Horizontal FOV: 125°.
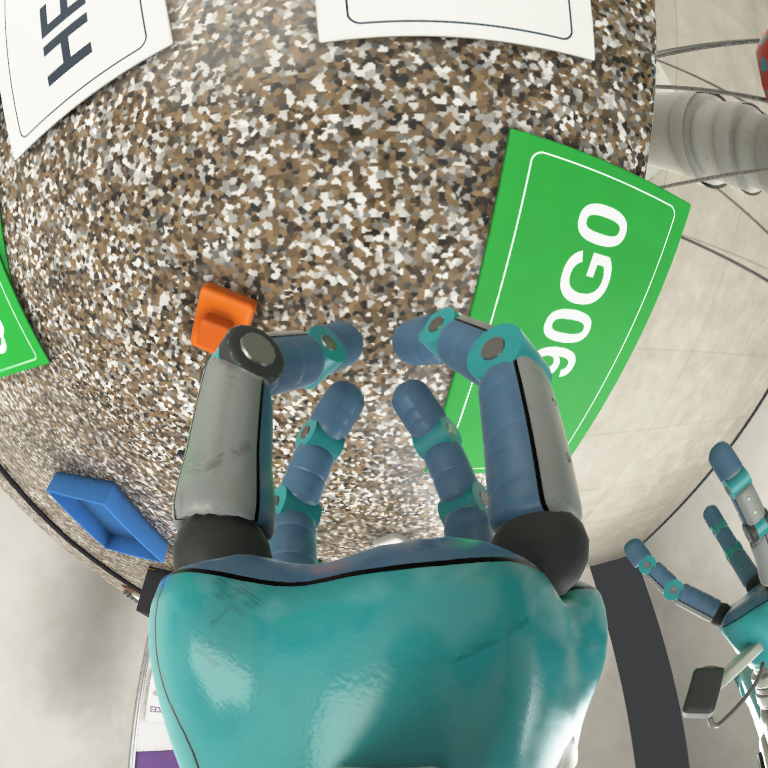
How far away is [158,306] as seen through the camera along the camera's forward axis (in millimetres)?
219

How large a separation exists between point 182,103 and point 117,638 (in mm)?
3329

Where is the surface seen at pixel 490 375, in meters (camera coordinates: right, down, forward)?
(0.021, -0.002, 0.068)

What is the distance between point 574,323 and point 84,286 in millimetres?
384

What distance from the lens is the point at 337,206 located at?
0.610 feet

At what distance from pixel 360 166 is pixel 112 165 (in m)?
0.168

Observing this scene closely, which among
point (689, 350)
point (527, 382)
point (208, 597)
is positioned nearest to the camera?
point (208, 597)

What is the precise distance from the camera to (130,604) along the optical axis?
6.479ft

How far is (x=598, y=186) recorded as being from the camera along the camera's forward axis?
0.169 m

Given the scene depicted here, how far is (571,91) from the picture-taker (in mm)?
134

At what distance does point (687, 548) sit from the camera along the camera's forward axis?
2039mm

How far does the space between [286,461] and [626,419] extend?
1.687 meters

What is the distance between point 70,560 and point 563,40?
116.28 inches

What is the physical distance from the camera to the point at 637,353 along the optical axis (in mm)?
1179

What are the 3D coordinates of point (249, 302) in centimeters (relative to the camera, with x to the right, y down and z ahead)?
(-8.7, -5.3, 21.3)

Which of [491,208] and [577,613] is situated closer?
[577,613]

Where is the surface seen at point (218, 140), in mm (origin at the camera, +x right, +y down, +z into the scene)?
(-96, -141, 153)

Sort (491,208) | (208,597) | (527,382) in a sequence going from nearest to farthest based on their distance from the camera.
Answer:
(208,597), (527,382), (491,208)

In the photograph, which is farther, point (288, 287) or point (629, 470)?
point (629, 470)

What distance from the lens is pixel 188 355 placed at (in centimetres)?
24.7

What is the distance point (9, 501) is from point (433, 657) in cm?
245.7

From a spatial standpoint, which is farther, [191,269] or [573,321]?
[573,321]

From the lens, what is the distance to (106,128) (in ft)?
0.432
